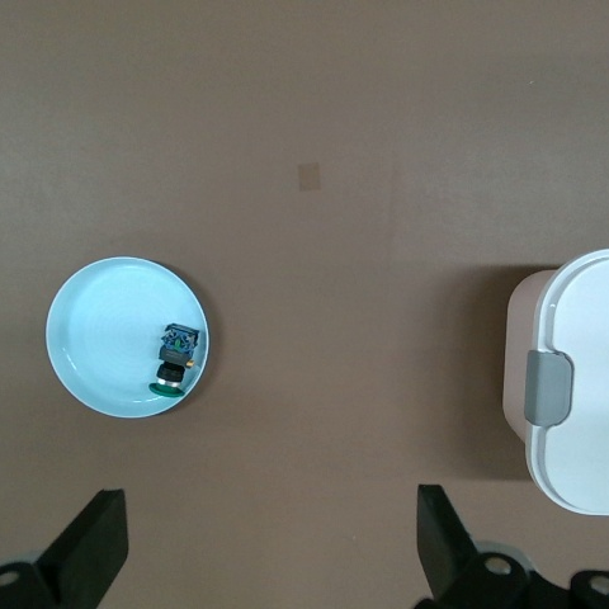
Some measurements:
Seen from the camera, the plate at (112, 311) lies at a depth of 22.3 inches.
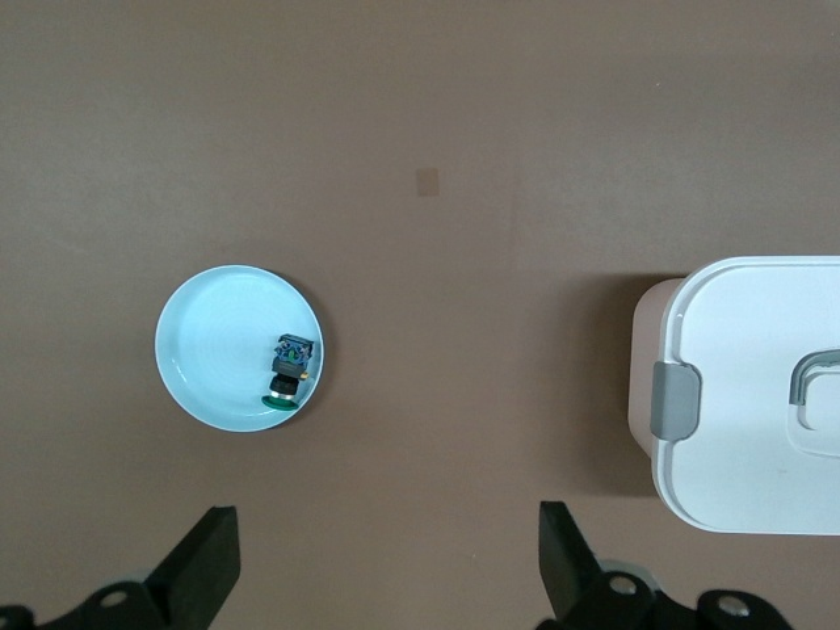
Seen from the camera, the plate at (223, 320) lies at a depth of 22.3 inches.
